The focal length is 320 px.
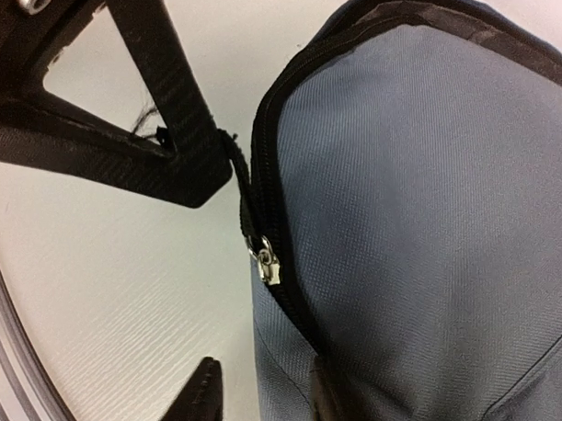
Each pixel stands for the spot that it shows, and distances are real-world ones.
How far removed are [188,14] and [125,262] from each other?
0.276 m

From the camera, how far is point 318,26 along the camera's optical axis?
28.8 cm

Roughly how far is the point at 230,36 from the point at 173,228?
0.661ft

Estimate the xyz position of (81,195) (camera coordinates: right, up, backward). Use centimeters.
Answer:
(-15.0, 1.1, -20.7)

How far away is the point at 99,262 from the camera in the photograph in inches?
7.39

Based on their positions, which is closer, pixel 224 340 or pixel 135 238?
pixel 224 340

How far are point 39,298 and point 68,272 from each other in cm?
3.3

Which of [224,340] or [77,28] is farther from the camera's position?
[224,340]

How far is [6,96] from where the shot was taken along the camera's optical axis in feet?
0.173

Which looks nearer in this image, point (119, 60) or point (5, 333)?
point (5, 333)

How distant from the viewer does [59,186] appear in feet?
0.687

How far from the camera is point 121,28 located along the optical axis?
0.047 meters

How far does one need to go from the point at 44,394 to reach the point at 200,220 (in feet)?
0.547

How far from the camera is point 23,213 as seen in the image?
0.199m

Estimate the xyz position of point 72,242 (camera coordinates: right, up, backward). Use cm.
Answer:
(-14.9, -2.3, -19.2)

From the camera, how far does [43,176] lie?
21.3 centimetres

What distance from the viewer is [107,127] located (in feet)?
0.226

